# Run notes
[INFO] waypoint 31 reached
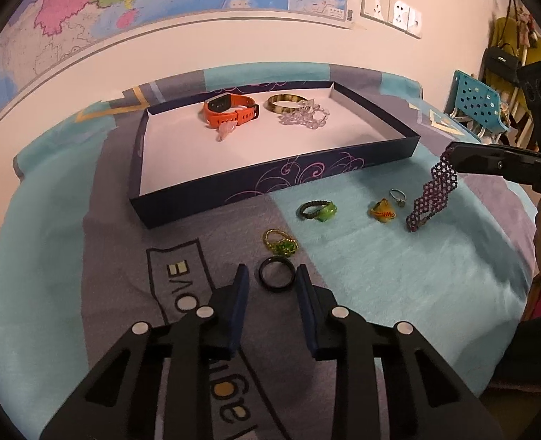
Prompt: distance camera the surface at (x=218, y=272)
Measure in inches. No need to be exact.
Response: Approx. 5 inches.

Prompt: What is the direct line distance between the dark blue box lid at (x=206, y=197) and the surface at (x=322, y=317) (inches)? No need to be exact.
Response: Approx. 4 inches.

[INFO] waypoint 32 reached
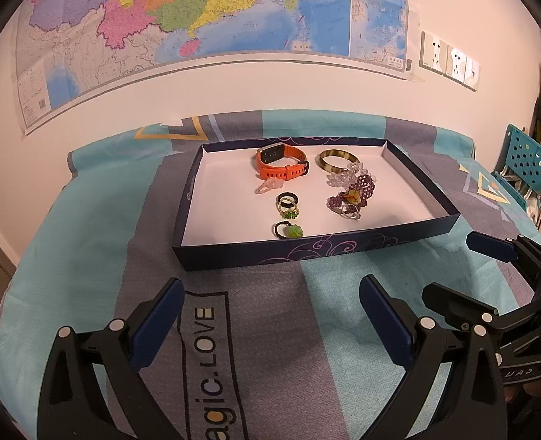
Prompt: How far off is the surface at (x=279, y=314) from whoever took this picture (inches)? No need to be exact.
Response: Approx. 6 inches.

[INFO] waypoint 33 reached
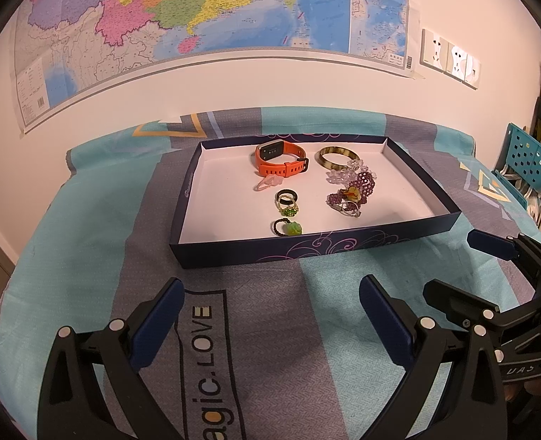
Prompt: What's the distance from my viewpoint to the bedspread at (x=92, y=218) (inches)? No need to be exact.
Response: Approx. 8 inches.

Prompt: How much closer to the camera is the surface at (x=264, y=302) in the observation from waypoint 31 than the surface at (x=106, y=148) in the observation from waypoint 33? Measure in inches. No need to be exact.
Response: 8 inches.

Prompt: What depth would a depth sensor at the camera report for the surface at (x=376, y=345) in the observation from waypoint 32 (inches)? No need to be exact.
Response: Approx. 5 inches.

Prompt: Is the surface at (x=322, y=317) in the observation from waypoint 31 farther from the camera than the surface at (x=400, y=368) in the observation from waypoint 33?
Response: No.

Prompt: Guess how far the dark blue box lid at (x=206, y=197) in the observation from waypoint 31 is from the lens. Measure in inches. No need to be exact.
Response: Approx. 6 inches.

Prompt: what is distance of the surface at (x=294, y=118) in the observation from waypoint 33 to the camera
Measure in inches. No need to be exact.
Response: Approx. 14 inches.

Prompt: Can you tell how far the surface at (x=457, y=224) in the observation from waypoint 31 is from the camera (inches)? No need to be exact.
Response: Approx. 6 inches.

